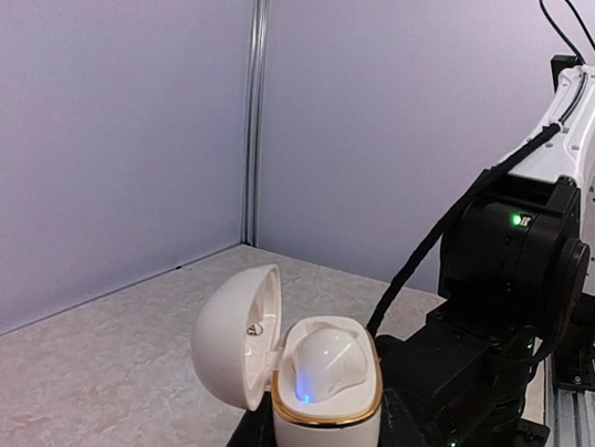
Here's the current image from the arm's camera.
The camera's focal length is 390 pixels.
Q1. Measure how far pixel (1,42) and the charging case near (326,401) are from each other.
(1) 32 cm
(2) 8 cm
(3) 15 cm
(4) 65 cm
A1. 4

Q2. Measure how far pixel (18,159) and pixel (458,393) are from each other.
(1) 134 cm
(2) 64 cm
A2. 2

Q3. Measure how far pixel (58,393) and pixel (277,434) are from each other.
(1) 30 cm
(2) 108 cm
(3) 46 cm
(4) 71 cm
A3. 3

